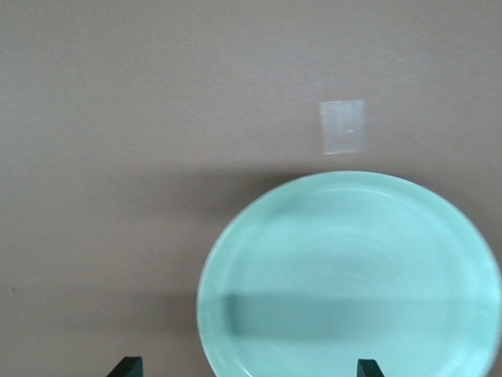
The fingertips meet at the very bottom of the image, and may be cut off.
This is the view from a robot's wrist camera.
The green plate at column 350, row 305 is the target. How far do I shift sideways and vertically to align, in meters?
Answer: Right: 0.060 meters; up: 0.006 meters
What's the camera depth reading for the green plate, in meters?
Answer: Approx. 0.237 meters
